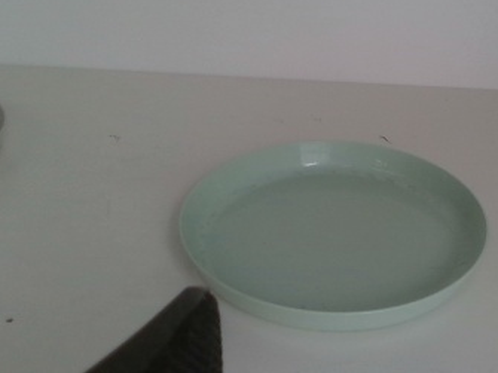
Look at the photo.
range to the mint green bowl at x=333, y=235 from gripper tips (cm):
30.6
